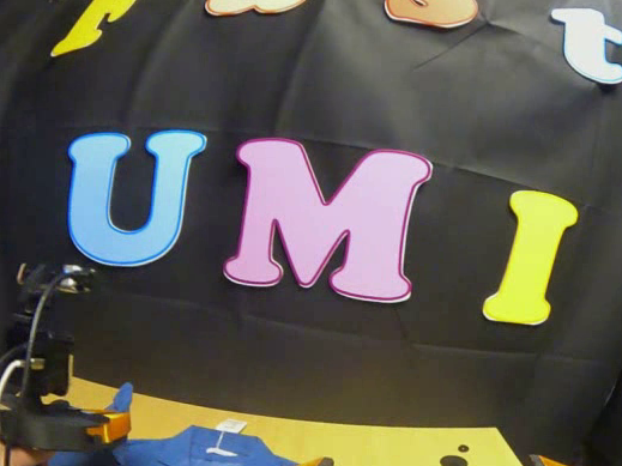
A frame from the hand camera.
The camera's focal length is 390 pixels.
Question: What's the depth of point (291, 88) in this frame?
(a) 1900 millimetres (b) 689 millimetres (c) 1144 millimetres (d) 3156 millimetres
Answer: (b)

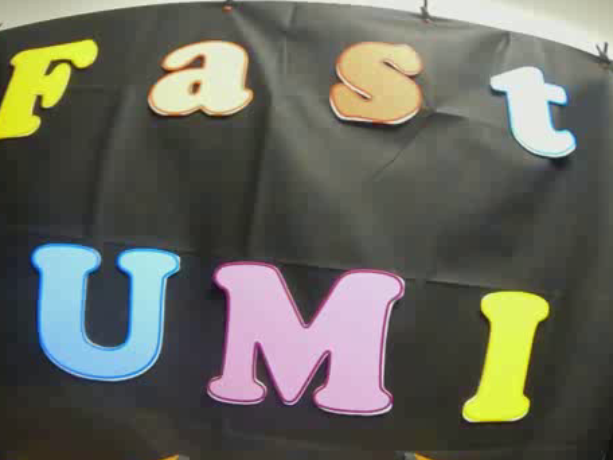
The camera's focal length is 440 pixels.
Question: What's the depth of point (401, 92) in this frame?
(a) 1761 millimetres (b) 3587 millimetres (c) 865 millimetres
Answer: (c)

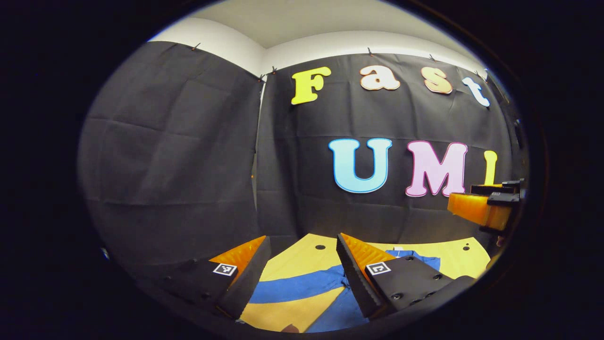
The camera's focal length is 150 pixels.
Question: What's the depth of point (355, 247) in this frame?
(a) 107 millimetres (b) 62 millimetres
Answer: (a)

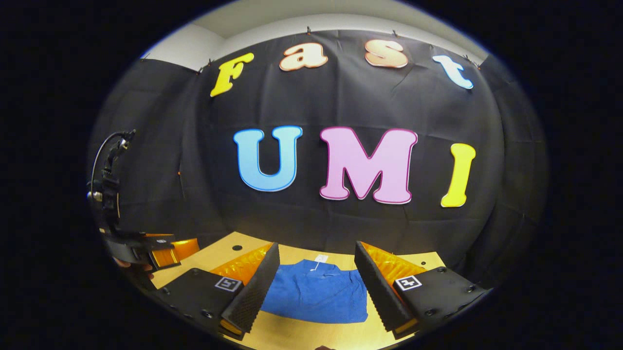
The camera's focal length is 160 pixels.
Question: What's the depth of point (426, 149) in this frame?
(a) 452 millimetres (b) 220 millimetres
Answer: (a)

